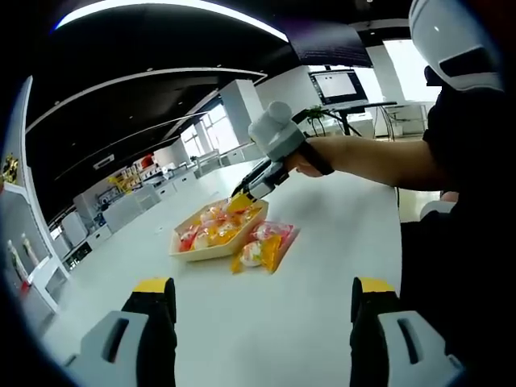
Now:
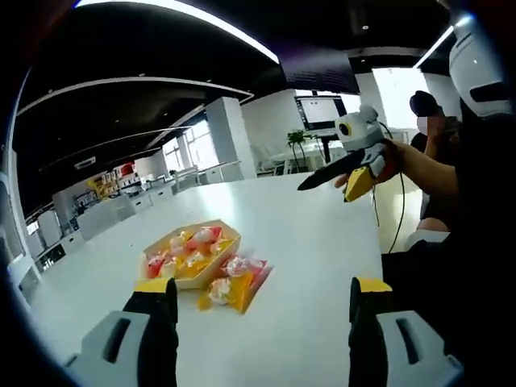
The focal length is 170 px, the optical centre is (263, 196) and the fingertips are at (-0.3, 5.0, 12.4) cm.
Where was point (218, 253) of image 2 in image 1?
[248, 221]
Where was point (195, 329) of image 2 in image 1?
[227, 292]
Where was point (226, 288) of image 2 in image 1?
[257, 250]
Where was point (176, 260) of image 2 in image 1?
[208, 231]
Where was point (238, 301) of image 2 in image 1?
[268, 262]
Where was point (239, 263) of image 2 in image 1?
[267, 227]
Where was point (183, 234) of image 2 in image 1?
[212, 209]
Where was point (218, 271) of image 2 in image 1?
[248, 236]
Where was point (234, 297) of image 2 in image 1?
[265, 257]
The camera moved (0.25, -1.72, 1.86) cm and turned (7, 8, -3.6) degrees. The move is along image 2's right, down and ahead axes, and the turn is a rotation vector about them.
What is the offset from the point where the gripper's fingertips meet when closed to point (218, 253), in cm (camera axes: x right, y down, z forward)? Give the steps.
Match in image 1: (248, 221)
Lens distortion: too large to triangulate
Depth ~ 25.2 cm
Right of the camera ~ -7.0 cm
Down from the camera ~ 9.0 cm
Offset = (right, down, depth) - fingertips = (-7.0, 9.0, 25.2) - (-0.3, 5.0, 12.4) = (-6.7, 4.0, 12.8) cm
Would closing now pinch that exact spot? no
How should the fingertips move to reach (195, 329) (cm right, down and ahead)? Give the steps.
Match in image 1: (227, 292)
Lens distortion: too large to triangulate
Depth ~ 13.6 cm
Right of the camera ~ -7.6 cm
Down from the camera ~ 15.0 cm
Offset = (right, down, depth) - fingertips = (-7.6, 15.0, 13.6) - (-0.3, 5.0, 12.4) = (-7.3, 10.0, 1.2) cm
Would closing now pinch that exact spot? no
